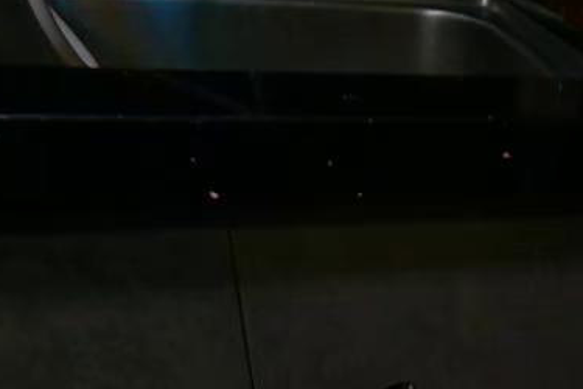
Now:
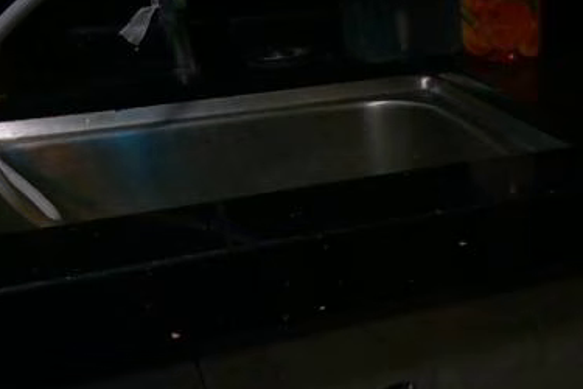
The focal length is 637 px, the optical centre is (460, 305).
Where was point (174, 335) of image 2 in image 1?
[213, 194]
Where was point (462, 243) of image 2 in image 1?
[506, 155]
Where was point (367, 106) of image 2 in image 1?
[422, 14]
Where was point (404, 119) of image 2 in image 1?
[458, 32]
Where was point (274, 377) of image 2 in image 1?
[300, 258]
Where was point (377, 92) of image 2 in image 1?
[434, 1]
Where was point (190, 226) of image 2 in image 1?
[242, 91]
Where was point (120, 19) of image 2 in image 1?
out of view
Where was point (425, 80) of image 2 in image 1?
out of view
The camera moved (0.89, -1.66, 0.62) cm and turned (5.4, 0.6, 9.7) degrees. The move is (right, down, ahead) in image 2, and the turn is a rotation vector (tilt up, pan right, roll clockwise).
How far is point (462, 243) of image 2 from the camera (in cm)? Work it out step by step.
Same point in image 1: (506, 155)
Lens distortion: small
Corrected for the turn = (506, 155) rotated by (-5.4, -0.6, -9.7) degrees = (478, 212)
Disparity in y = 212 - 243 = -31 px
Pixels from centre = 212 - 305 = -93 px
Depth = (focal length * move down - pixels from centre * move ahead) / disparity = (637 * (-1.66) - (-93) * 0.62) / (-31) = (-1057.42 - (-57.66)) / (-31) = -999.76 / (-31) = 32.3 cm
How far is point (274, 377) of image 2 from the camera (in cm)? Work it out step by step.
Same point in image 1: (300, 258)
Lens distortion: small
Corrected for the turn = (300, 258) rotated by (-5.4, -0.6, -9.7) degrees = (292, 346)
Disparity in y = 346 - 377 = -31 px
Pixels from centre = 346 - 305 = 41 px
Depth = (focal length * move down - pixels from centre * move ahead) / disparity = (637 * (-1.66) - 41 * 0.62) / (-31) = (-1057.42 - 25.42) / (-31) = -1082.84 / (-31) = 34.9 cm
